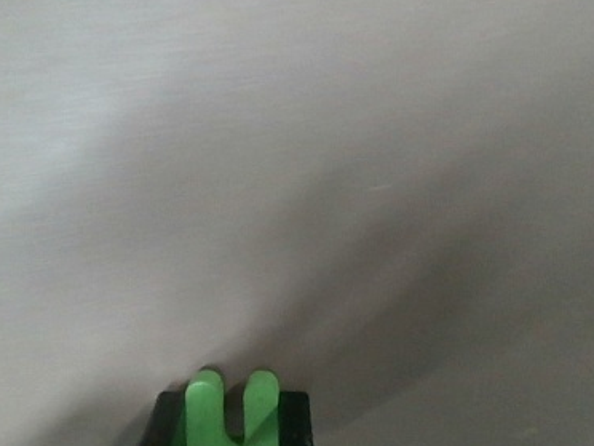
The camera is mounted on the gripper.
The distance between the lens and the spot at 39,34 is 5.8 in.
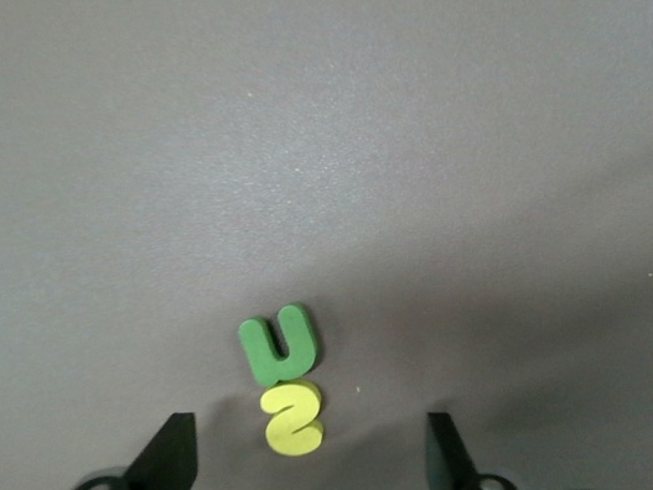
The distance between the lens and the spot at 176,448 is 5.4 in.
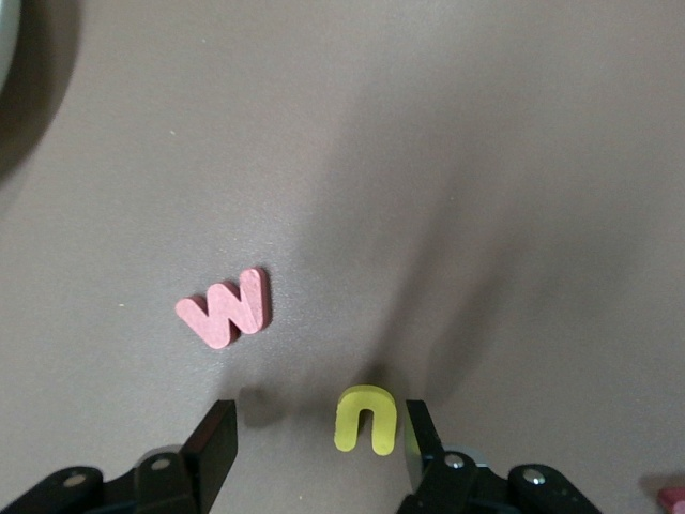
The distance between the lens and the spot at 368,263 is 6.5 in.
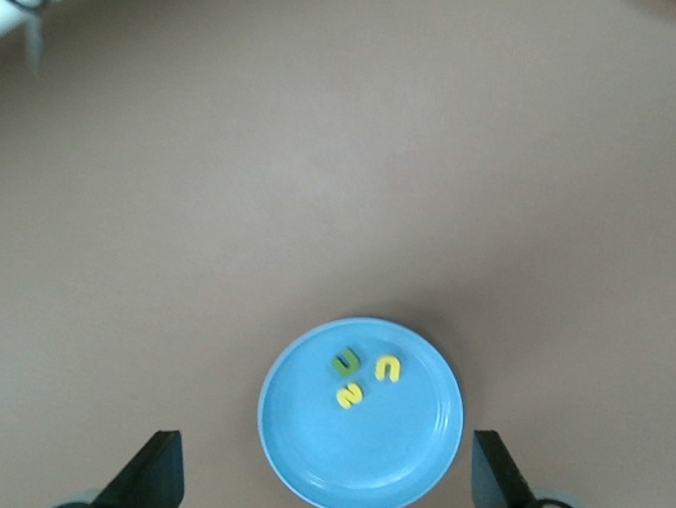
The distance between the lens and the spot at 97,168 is 19.3 in.
